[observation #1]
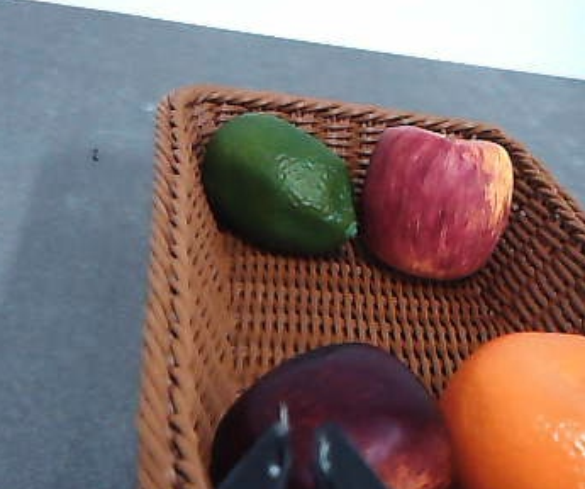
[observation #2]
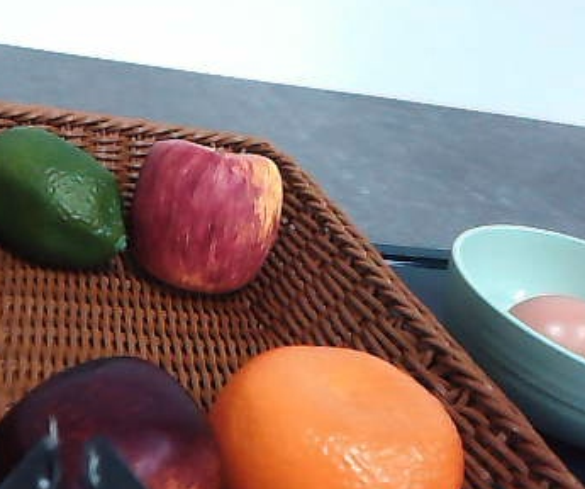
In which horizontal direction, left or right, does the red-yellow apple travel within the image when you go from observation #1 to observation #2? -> left
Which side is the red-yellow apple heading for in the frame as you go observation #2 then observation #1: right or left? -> right
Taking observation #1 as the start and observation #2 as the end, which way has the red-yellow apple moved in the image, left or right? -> left
